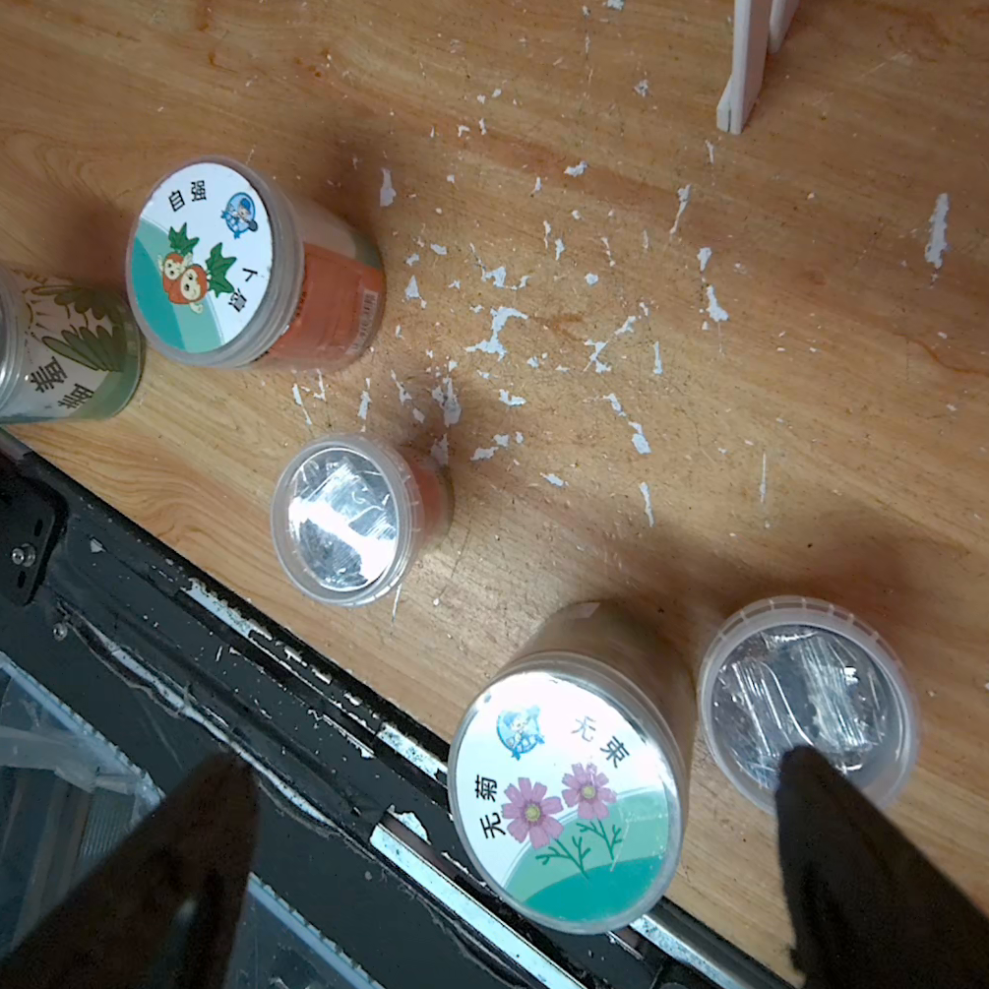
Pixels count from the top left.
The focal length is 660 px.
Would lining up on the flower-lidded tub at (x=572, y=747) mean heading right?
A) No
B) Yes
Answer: B)
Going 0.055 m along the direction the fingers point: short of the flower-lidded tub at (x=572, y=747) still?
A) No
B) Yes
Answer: B)
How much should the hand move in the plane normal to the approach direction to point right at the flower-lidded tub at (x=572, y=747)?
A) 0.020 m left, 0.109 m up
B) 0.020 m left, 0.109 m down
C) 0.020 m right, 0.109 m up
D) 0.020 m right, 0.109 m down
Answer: D)
